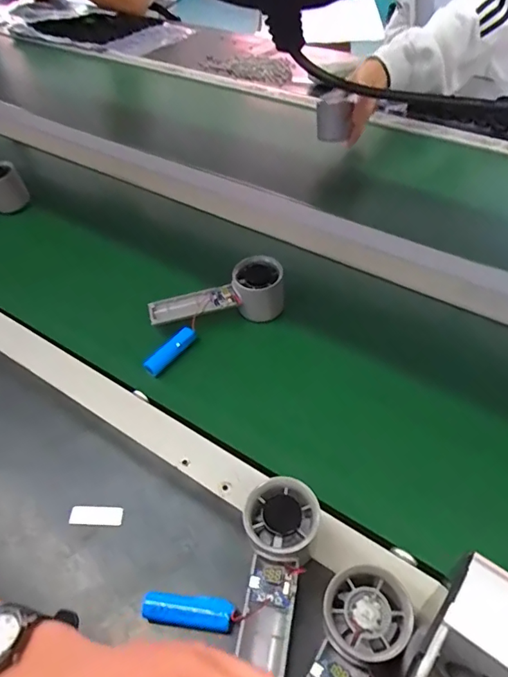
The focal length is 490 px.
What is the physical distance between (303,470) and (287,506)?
0.147m

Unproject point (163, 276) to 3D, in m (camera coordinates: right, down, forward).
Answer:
(-0.150, -0.104, 0.822)

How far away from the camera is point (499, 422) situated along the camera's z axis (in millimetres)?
503

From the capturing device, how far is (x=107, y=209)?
90.5 cm

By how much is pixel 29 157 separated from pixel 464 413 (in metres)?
0.818

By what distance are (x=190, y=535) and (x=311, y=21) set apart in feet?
3.724

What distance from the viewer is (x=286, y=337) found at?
1.854 ft

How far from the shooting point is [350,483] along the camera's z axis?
513mm

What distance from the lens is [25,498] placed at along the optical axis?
0.447m

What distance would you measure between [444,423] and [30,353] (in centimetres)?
46.4

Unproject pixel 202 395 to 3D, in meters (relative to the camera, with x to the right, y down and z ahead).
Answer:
(-0.055, 0.061, 0.532)

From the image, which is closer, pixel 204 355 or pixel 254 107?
pixel 204 355

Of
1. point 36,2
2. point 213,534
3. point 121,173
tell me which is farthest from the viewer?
point 36,2

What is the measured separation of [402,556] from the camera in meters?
0.410

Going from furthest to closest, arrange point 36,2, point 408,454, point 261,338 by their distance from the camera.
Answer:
point 36,2 > point 261,338 > point 408,454

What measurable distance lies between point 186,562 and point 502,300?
47.3 cm

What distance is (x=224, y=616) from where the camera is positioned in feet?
1.187

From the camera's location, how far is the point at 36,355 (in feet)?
1.867

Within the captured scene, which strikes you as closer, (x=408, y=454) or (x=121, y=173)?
(x=408, y=454)

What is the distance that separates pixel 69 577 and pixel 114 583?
0.123 ft

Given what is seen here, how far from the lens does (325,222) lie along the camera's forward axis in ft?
2.296

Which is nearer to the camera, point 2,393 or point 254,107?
point 2,393

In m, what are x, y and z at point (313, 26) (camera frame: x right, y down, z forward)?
(0.136, -0.713, 1.127)
